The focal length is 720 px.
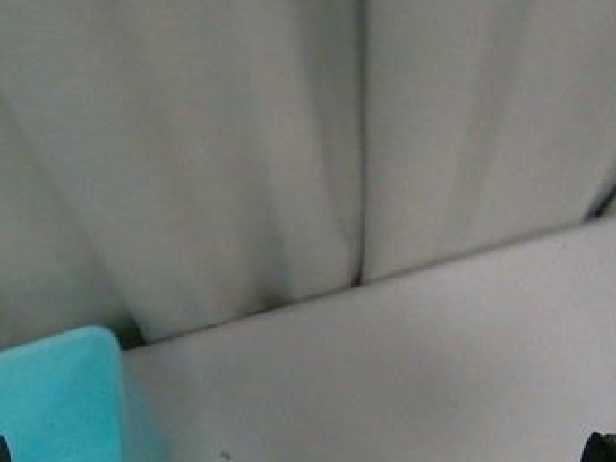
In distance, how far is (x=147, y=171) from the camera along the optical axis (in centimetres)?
29.0

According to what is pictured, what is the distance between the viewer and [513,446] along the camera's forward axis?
358mm

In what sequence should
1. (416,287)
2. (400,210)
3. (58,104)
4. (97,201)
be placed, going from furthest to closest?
(416,287) → (400,210) → (97,201) → (58,104)

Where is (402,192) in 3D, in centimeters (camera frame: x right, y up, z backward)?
(4.3, 1.7, -34.3)

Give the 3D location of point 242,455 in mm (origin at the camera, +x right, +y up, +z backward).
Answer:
(-34, -117, -364)

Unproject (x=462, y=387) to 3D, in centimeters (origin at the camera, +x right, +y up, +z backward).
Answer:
(8.0, -8.2, -37.9)

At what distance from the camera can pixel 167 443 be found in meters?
0.37

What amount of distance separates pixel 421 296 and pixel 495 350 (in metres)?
0.05

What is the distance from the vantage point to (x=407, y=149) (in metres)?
0.31

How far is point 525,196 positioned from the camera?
0.38 metres

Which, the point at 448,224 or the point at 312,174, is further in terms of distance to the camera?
the point at 448,224

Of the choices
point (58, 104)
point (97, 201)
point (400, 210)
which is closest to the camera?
point (58, 104)

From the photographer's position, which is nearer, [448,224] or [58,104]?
[58,104]

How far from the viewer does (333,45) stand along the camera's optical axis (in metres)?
0.28

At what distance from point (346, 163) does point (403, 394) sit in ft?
0.42

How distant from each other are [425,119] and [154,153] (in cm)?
10.9

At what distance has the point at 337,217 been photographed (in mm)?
365

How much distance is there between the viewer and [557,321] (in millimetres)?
398

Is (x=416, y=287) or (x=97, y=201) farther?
(x=416, y=287)

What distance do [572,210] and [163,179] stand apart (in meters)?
0.23

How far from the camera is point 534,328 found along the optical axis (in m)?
0.40

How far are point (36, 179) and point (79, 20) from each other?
0.09 m

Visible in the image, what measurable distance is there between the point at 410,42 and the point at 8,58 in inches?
5.35
